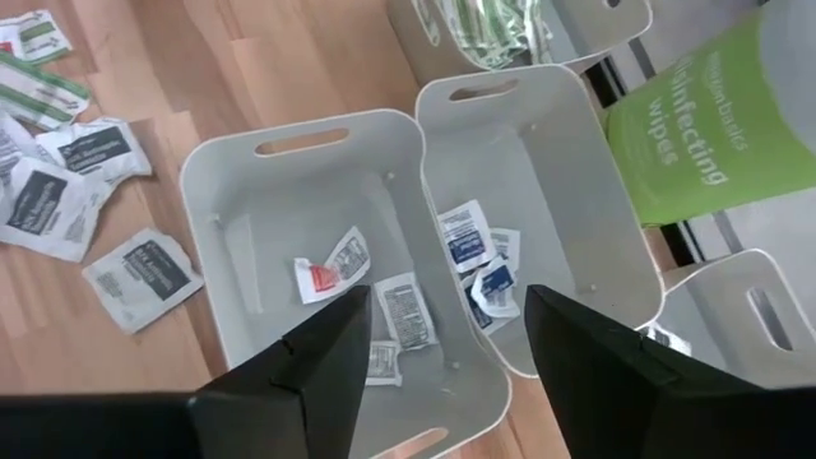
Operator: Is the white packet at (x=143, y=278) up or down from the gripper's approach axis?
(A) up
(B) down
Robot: (B)
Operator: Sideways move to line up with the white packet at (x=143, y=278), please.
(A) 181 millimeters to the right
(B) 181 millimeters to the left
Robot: (B)
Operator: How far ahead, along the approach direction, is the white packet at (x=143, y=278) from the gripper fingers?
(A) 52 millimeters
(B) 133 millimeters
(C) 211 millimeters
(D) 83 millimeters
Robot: (B)
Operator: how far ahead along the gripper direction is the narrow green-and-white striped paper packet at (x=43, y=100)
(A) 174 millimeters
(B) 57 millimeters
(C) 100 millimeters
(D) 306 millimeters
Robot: (A)
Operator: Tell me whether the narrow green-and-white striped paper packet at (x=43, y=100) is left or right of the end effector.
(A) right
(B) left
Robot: (B)
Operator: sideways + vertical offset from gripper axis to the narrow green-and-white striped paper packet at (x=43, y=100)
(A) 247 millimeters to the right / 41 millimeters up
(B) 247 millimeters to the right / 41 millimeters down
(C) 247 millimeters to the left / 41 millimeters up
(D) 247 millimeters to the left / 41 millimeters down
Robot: (C)
